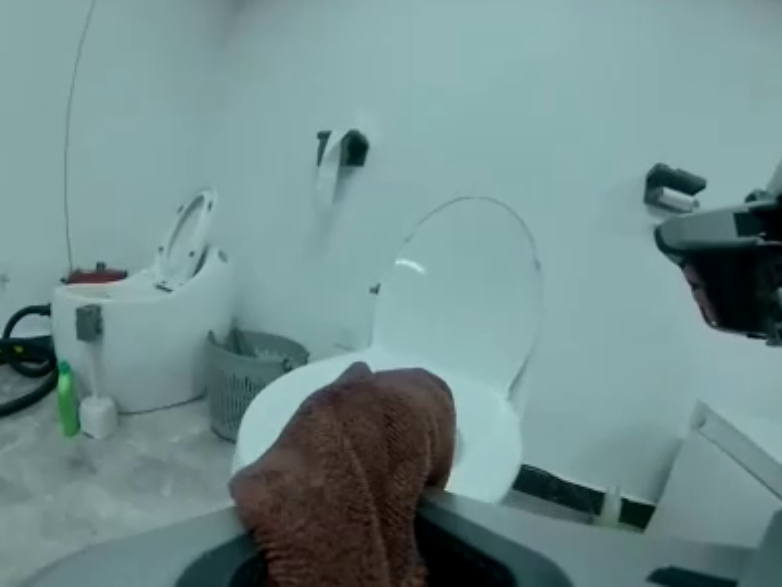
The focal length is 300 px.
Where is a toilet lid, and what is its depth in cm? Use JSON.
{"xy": [459, 300], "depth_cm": 64.6}
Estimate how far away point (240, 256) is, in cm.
138.7
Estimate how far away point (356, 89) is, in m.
1.04
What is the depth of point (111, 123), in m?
1.06
